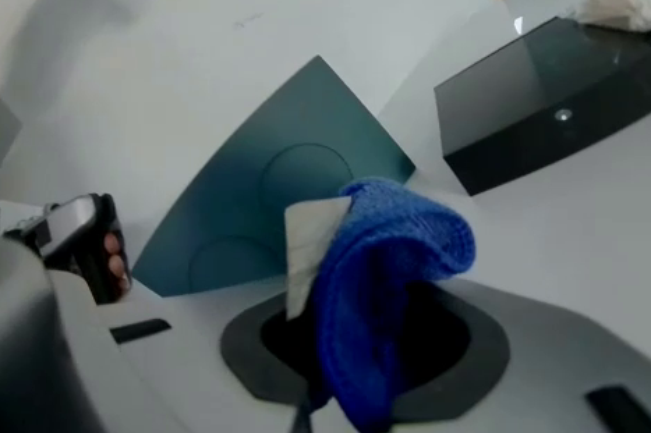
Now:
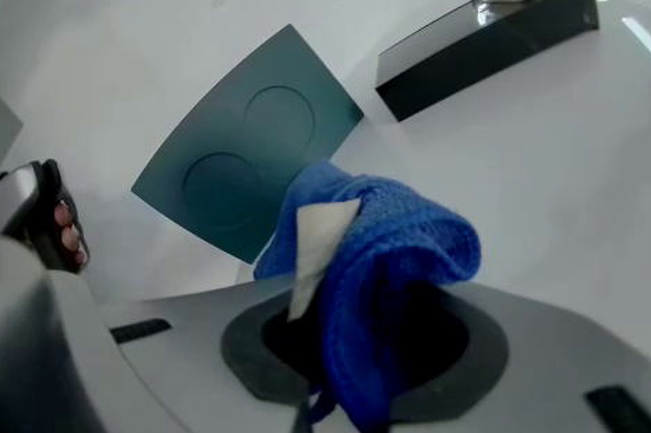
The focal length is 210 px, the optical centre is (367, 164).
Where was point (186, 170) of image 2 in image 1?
[190, 256]
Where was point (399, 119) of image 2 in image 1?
[472, 192]
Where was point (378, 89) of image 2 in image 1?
[448, 157]
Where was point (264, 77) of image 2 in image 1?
[284, 132]
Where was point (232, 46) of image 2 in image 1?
[256, 75]
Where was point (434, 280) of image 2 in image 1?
on the gripper
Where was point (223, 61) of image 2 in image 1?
[247, 93]
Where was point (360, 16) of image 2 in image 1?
[399, 33]
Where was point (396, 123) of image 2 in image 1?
[467, 196]
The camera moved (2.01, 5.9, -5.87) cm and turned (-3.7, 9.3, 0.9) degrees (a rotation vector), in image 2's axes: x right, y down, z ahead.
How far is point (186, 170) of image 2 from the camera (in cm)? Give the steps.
Match in image 1: (190, 256)
Lens distortion: too large to triangulate
Estimated depth ≈ 16.4 cm
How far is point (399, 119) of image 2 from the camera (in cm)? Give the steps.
Match in image 1: (472, 192)
Lens distortion: too large to triangulate
Estimated depth ≈ 21.9 cm
